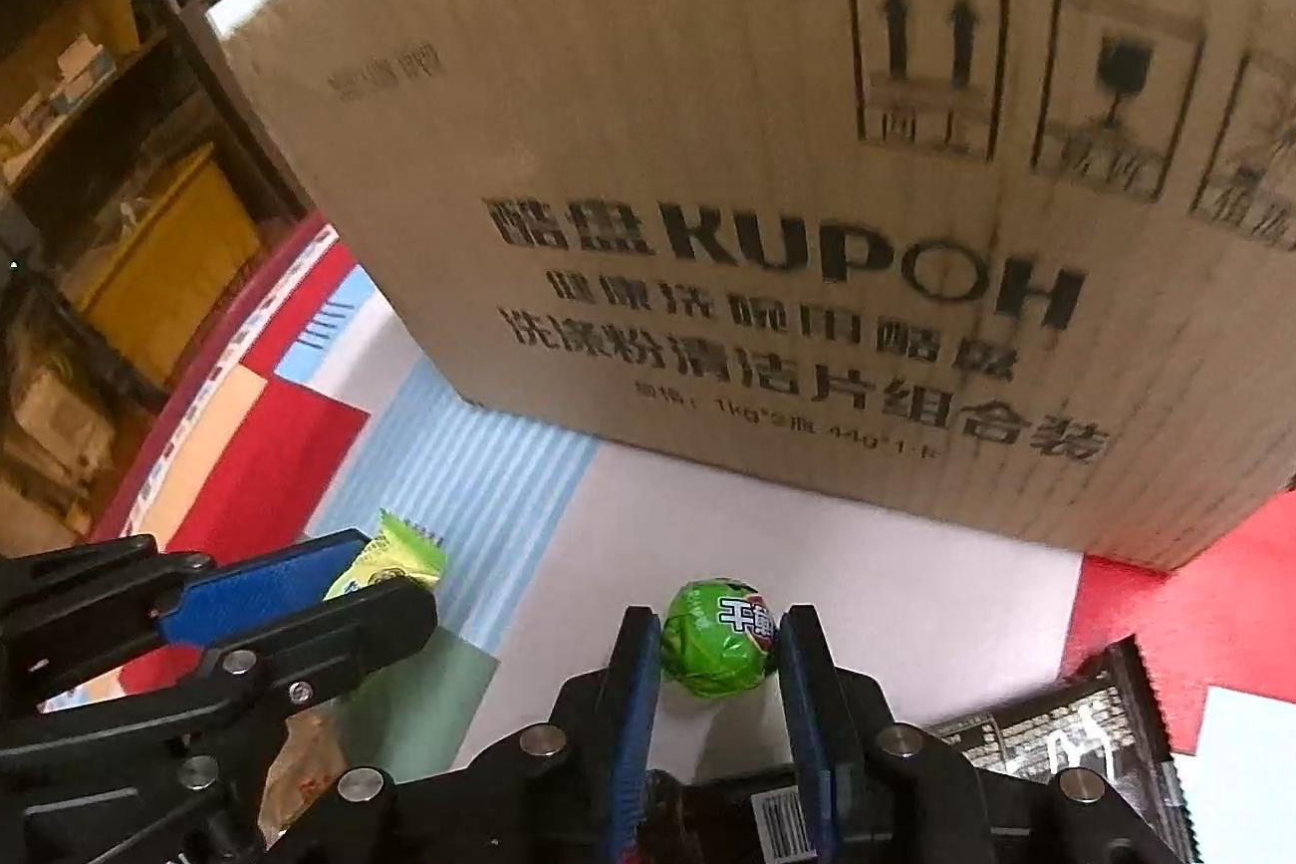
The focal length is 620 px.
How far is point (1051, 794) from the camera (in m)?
0.06
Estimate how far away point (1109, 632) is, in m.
0.13
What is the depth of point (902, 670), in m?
0.14
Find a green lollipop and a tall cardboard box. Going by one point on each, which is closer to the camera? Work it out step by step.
Green lollipop: at (718, 629), depth ≈ 10.9 cm
Tall cardboard box: at (1017, 174), depth ≈ 6.1 cm
Depths: 6.1 < 10.9
Closer to the camera: tall cardboard box
